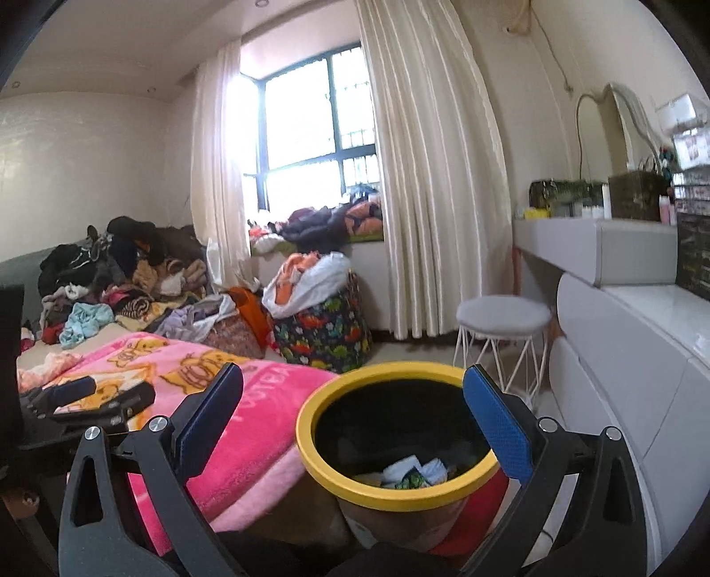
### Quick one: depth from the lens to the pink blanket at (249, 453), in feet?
about 0.9 ft

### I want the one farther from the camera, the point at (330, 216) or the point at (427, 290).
the point at (330, 216)

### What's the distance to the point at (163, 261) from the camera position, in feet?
about 5.0 ft

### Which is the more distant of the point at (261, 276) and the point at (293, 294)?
the point at (261, 276)

